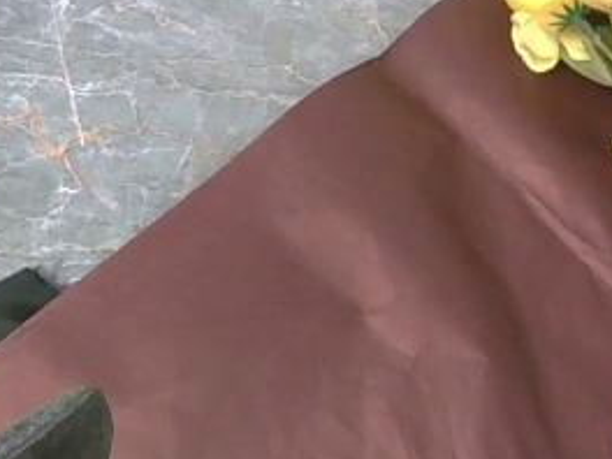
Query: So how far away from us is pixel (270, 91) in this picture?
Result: Roughly 43.3 centimeters.
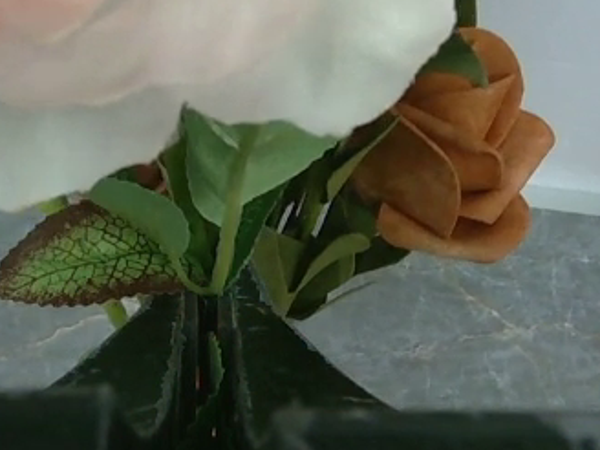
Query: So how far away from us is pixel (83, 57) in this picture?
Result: Roughly 6.5 centimeters.
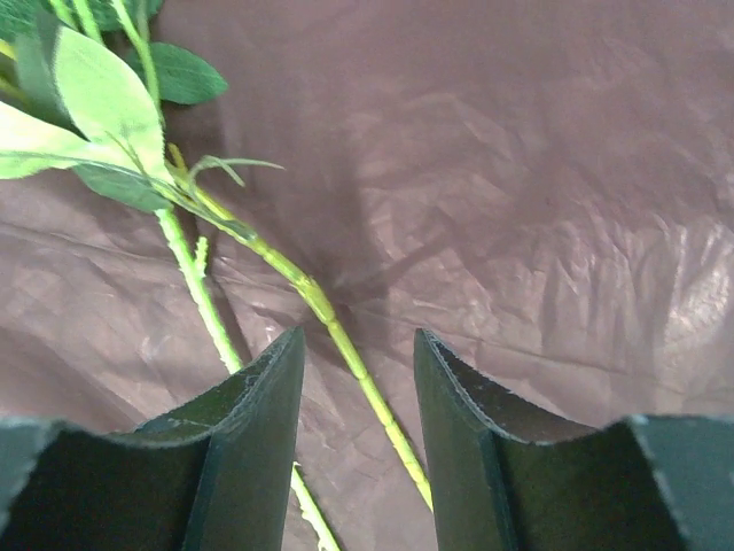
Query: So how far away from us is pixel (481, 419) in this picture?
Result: Roughly 7.6 centimeters.
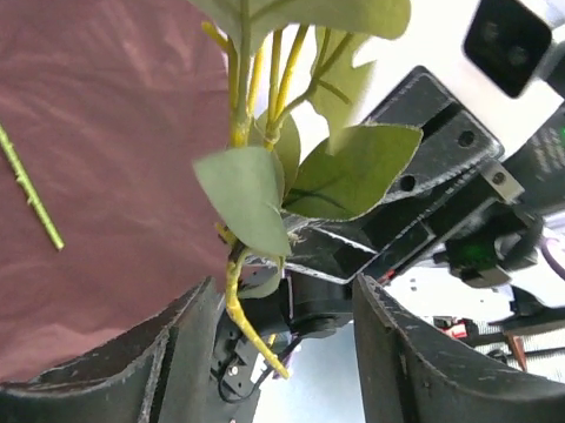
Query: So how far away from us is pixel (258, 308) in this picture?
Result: Roughly 52.9 centimeters.
